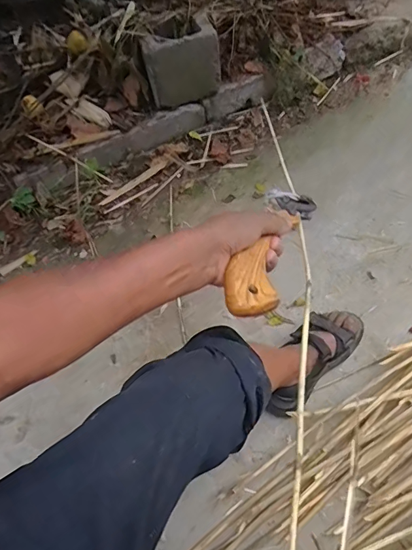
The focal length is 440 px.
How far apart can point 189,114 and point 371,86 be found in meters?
0.657

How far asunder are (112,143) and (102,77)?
21.3cm

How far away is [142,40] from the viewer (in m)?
1.299

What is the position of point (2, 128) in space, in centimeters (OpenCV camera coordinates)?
(-61.2, -44.2, 131.3)

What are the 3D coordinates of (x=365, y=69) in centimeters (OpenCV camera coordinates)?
(58.2, -74.9, 158.7)

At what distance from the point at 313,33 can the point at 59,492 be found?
158.4 cm

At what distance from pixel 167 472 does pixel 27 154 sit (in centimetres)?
111.6

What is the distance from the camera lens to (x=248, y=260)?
1.452ft

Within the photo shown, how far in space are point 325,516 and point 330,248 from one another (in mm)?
608

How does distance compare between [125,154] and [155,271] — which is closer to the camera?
[155,271]

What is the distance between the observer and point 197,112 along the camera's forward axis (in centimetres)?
141.2

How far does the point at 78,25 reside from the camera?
1.349m

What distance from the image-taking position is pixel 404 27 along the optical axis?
1540 millimetres

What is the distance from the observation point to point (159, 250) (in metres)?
0.407

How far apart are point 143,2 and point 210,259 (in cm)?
135.3

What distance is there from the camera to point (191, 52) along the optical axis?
4.208 feet

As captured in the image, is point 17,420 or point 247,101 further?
point 247,101

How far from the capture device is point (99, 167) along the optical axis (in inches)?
52.30

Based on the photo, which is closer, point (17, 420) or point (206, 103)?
point (17, 420)

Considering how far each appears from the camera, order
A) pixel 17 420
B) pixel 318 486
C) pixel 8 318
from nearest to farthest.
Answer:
pixel 8 318 < pixel 318 486 < pixel 17 420

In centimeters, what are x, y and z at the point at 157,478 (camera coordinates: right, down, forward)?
(-4.6, 19.7, 42.1)

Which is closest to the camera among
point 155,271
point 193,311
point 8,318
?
point 8,318

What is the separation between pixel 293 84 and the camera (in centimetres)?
144.9
